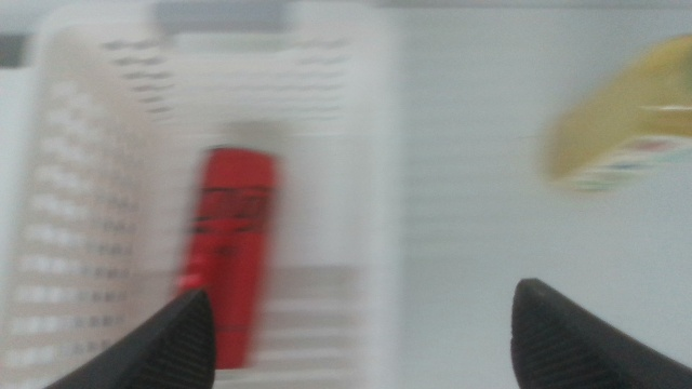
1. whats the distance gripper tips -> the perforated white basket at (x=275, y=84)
Around 21.6 centimeters to the perforated white basket at (x=275, y=84).
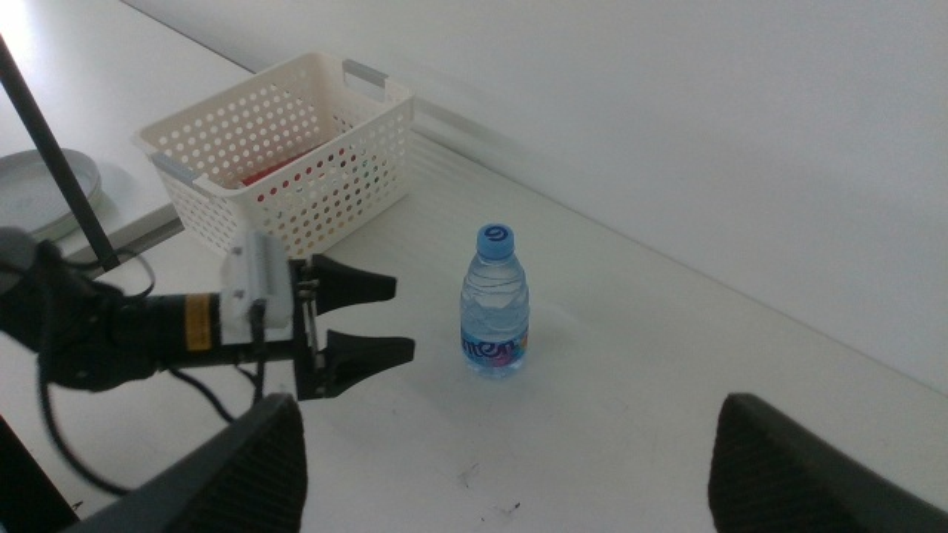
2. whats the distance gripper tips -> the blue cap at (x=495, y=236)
Around 43.2 centimeters to the blue cap at (x=495, y=236).
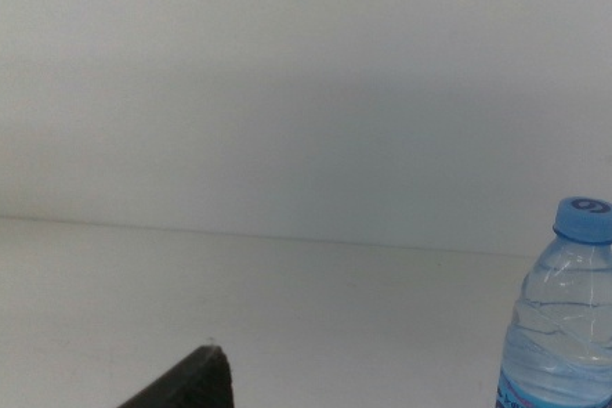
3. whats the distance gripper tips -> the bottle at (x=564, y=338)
Around 22.8 centimeters to the bottle at (x=564, y=338).
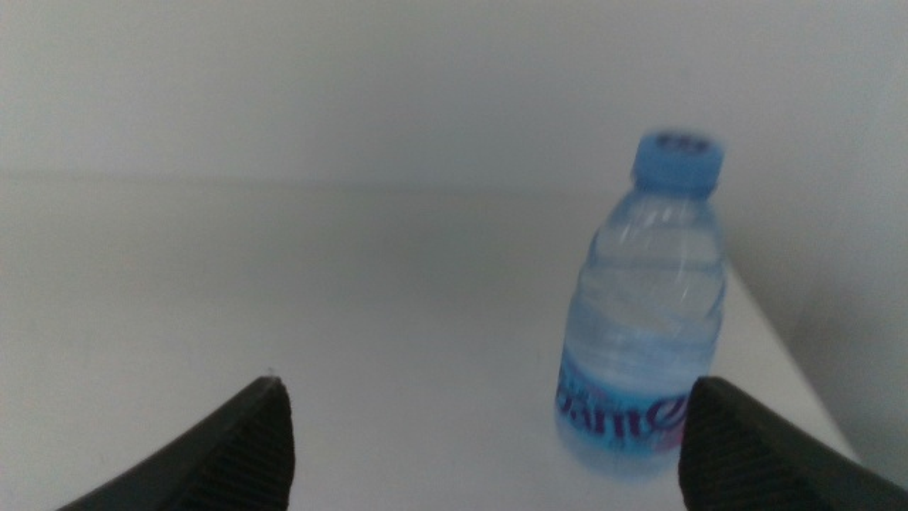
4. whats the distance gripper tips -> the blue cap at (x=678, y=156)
Around 15.1 centimeters to the blue cap at (x=678, y=156).
